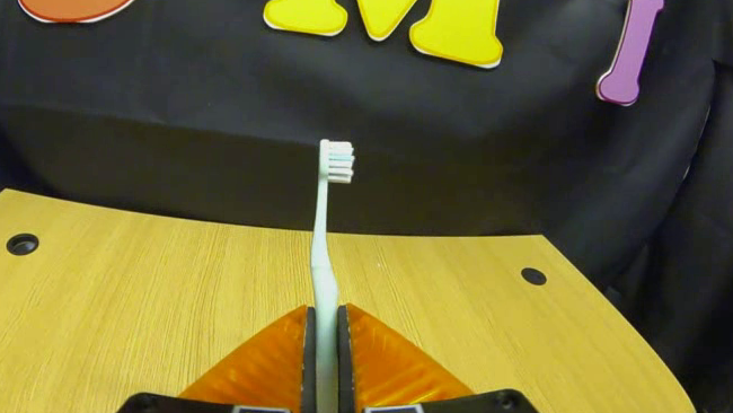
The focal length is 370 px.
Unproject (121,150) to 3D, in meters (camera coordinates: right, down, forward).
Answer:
(-0.356, -0.083, 0.432)

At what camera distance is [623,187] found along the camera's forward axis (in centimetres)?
69.5

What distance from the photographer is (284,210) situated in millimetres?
551

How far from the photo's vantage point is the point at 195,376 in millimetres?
292

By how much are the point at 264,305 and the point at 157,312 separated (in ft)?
0.427

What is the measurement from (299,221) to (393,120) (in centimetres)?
23.2

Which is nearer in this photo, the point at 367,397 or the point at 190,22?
the point at 367,397

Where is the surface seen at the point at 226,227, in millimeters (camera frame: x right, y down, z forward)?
(-217, 41, 531)

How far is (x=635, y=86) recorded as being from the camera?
0.534 metres

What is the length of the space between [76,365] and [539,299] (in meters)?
0.623

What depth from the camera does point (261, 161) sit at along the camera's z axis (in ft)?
1.637

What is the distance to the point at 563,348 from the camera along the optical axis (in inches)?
16.57

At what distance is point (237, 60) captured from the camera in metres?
0.422

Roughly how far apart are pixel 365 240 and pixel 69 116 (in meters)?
0.515

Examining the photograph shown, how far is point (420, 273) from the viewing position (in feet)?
1.748

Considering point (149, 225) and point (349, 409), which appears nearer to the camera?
point (349, 409)

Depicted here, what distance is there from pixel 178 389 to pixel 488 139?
57.2 cm

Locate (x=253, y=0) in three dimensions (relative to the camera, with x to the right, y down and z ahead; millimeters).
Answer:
(-147, -309, 389)

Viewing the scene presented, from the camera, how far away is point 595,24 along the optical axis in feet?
1.550

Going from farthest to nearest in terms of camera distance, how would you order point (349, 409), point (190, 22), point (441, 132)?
1. point (441, 132)
2. point (190, 22)
3. point (349, 409)

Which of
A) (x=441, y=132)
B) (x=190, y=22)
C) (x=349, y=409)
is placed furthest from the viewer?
(x=441, y=132)

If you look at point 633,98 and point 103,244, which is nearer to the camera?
point 103,244

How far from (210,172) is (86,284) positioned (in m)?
0.258
